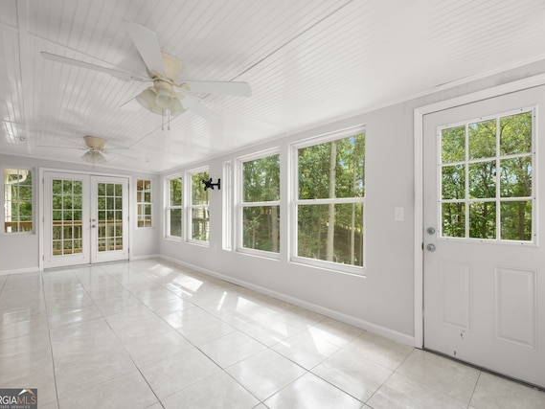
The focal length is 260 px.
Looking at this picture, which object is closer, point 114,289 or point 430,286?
point 430,286

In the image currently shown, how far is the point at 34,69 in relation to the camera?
208 centimetres

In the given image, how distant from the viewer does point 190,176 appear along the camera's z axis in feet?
20.2

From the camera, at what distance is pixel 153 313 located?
322 cm

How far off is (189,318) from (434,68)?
11.3 ft

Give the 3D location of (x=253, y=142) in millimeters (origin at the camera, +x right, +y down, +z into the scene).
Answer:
(-296, -991, 4117)

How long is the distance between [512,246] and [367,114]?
1753 mm

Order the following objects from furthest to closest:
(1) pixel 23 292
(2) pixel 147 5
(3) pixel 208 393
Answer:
(1) pixel 23 292
(3) pixel 208 393
(2) pixel 147 5

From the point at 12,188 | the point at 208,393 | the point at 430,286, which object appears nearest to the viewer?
the point at 208,393

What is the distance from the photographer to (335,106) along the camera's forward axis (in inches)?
107

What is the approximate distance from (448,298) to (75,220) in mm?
7112

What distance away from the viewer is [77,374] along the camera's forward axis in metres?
2.05

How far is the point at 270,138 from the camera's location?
3.89 metres

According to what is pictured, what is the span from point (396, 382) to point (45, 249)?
683 centimetres

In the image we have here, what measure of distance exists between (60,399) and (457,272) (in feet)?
10.1

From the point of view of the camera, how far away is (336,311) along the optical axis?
299 centimetres

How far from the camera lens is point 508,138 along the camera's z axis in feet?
6.31

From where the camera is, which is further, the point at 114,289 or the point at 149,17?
the point at 114,289

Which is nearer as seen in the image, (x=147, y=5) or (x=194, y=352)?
(x=147, y=5)

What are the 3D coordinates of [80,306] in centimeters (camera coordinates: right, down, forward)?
(-251, 133, 350)

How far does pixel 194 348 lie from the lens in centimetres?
240

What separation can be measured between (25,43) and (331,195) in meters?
2.98

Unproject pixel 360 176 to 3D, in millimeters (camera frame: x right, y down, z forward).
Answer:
(1037, -326, 2983)
